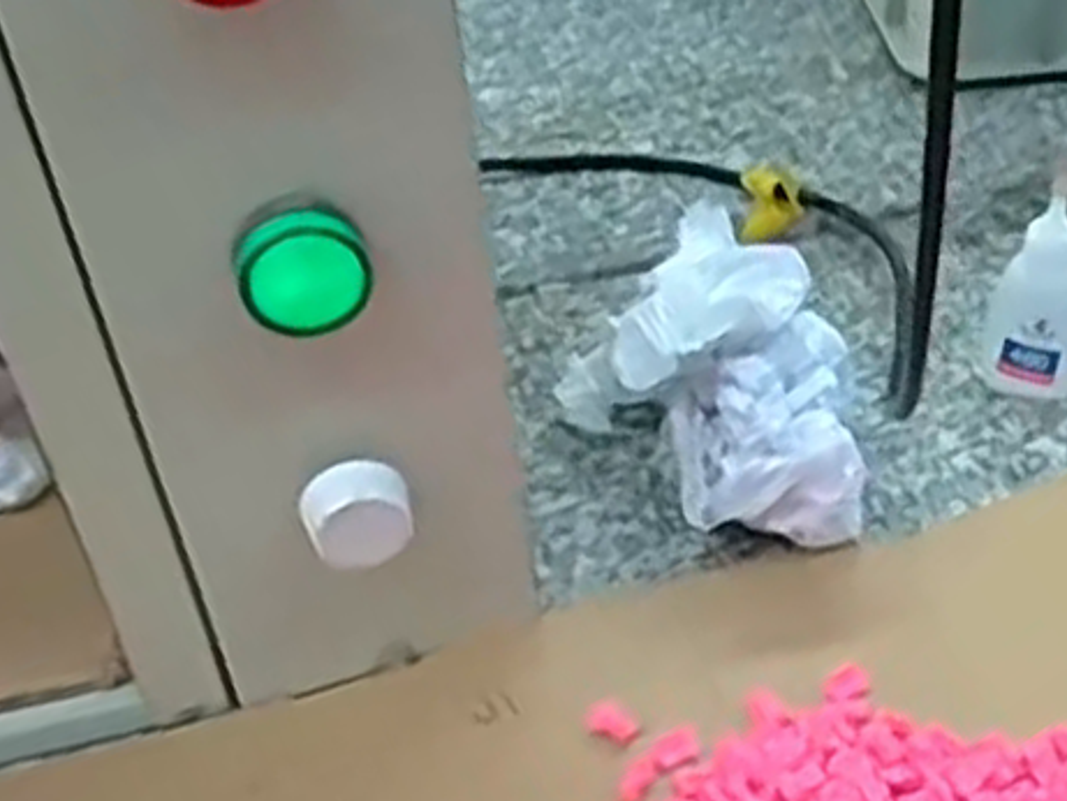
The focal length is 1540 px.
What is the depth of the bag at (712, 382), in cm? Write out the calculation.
Edges: (609, 323), (863, 518)
Actual size ≈ 9.7 cm
Size in the image = √((863 - 609)² + (518 - 323)²) = 320 px
Distance from the camera = focal length × actual size / size in the image = 1540 × 9.7 / 320 = 46.7 cm
